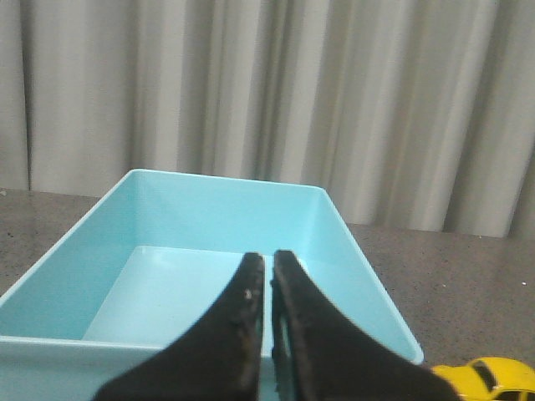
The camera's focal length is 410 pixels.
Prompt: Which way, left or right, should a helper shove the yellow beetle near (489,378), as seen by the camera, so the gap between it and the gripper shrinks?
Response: Left.

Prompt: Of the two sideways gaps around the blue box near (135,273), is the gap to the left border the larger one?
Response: No.

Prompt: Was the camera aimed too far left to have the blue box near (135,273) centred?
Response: No.

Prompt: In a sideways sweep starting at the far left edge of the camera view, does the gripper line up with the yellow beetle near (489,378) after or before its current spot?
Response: After.

